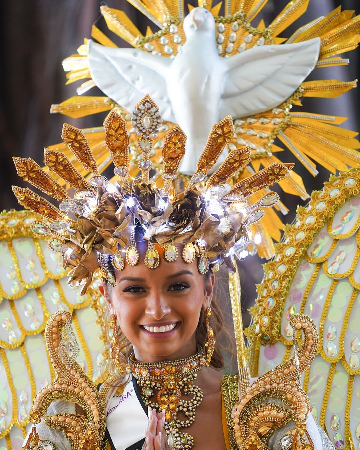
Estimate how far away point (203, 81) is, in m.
5.20
